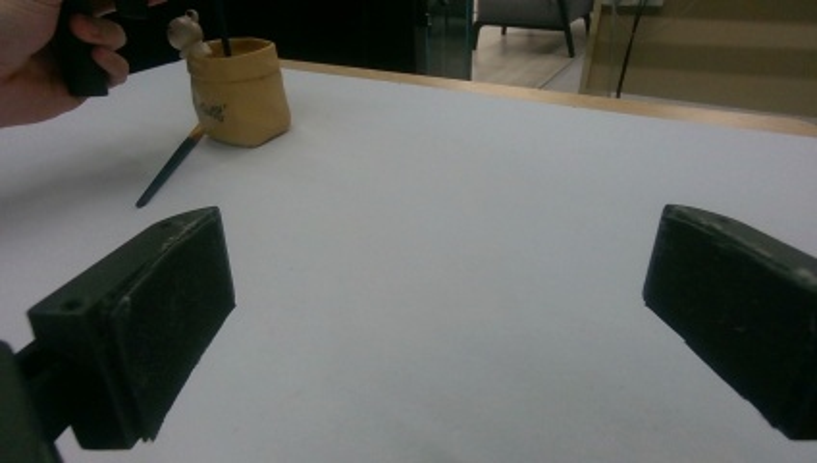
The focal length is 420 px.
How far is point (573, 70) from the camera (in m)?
2.810
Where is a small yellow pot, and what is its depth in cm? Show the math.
Position in the image: (237, 91)
Edges: (192, 101), (281, 84)
Size in pixels = sqrt((281 - 192)^2 + (101 - 84)^2) = 91 px
Real size: about 7.9 cm
Distance = focal length * real size / size in pixels = 420 * 7.9 / 91 = 36.5 cm
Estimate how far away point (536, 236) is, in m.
0.245
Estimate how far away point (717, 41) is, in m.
1.227
